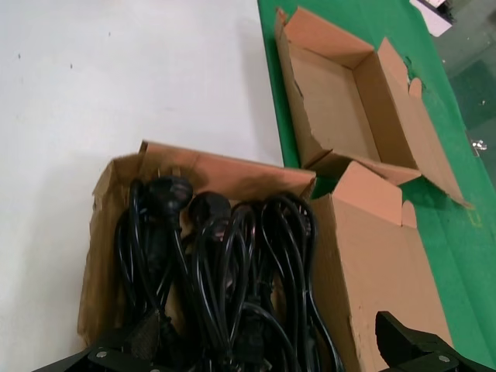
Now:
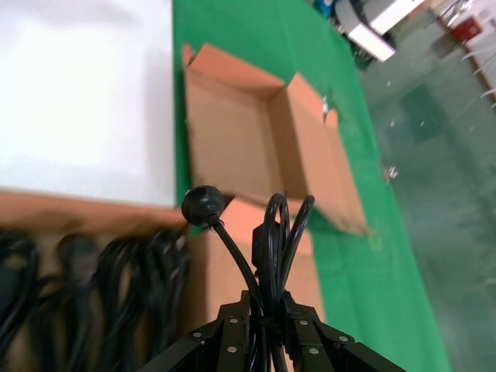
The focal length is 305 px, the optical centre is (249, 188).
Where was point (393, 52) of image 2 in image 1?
[450, 25]
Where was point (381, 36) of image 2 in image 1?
[436, 8]
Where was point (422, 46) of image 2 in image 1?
[479, 19]
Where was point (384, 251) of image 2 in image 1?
[484, 228]
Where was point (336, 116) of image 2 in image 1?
[420, 86]
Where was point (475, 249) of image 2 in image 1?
out of view
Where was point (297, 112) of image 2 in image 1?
[389, 78]
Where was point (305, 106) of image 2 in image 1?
[392, 73]
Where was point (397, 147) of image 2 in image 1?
hidden
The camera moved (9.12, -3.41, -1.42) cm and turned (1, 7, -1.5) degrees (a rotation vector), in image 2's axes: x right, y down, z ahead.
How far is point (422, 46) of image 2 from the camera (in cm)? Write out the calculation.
Match in image 1: (479, 19)
Lens distortion: small
Without the rotation = (479, 19) rotated by (-1, -7, 1.5) degrees = (427, 44)
Shift in x = 427 − 422 = 5 px, too small to triangulate
Estimated depth ≈ 517.4 cm
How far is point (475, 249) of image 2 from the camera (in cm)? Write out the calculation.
Match in image 1: out of view, so can't triangulate
Estimated depth ≈ 335.8 cm
